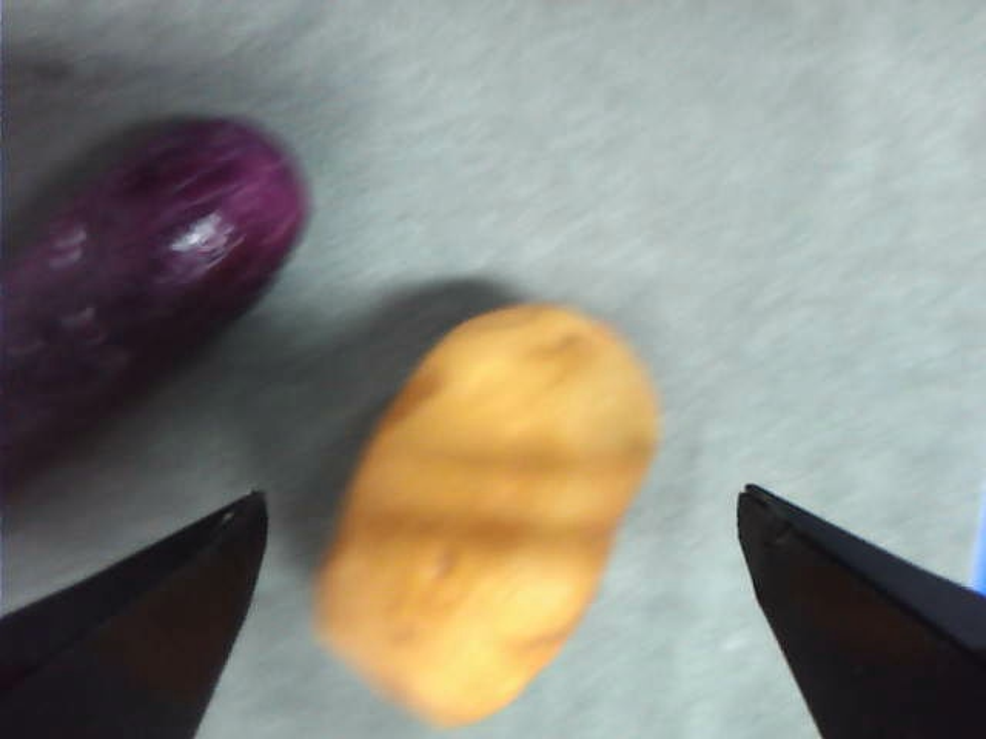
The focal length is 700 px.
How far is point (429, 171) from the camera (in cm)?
18.2
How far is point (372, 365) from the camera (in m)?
0.186
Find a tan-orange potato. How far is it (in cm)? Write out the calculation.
Pixel: (490, 502)
Edges: (367, 448), (604, 566)
Apparent span = sqrt((604 - 367)^2 + (566 - 448)^2) = 265 px
Real span ≈ 5.4 cm
Depth = focal length * real span / apparent span = 700 * 5.4 / 265 = 14.3 cm
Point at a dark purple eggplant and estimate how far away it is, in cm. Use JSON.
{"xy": [131, 277], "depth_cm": 14.6}
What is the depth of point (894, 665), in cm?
9.0
